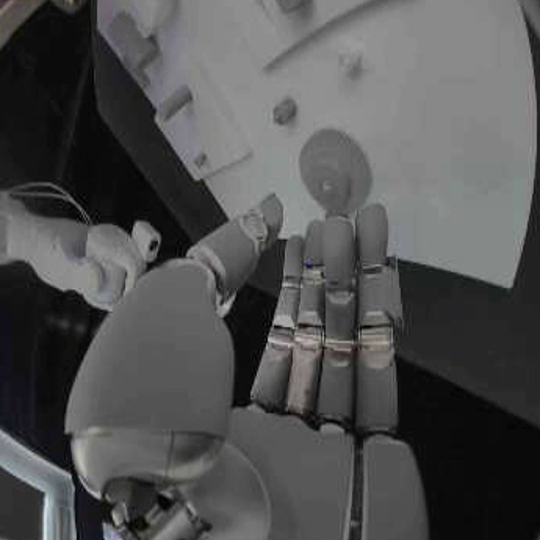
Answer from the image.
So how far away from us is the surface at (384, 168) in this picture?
5.6 in or so.
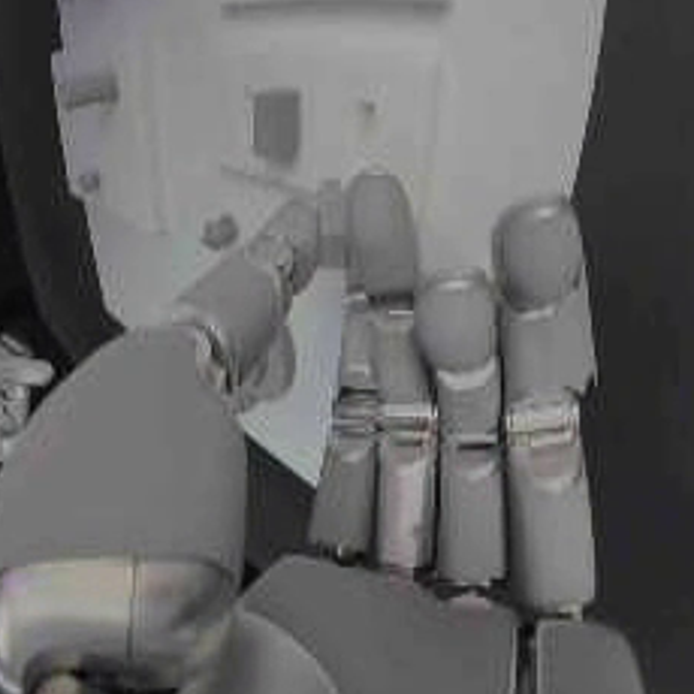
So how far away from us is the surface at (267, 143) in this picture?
6.0 in or so.
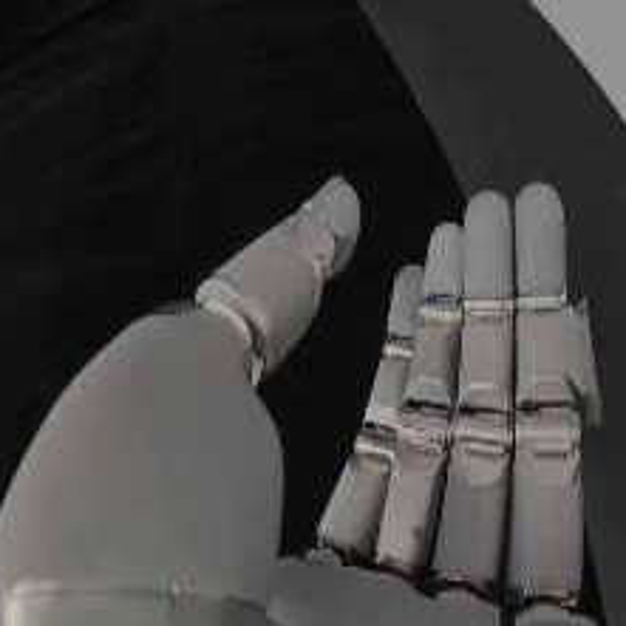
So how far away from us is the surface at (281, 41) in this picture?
41.3 in or so.
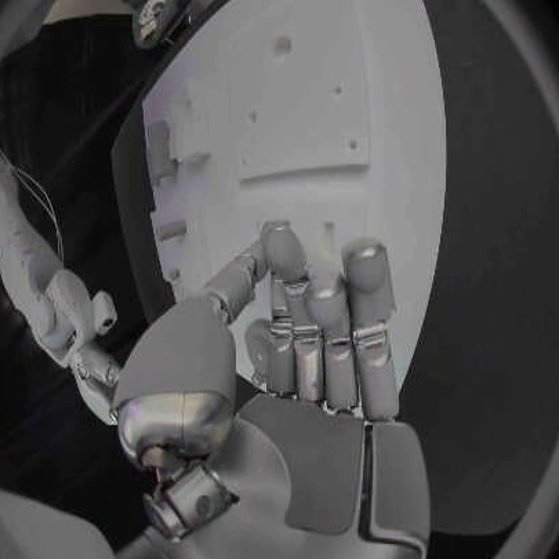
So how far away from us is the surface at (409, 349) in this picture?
5.0 in or so.
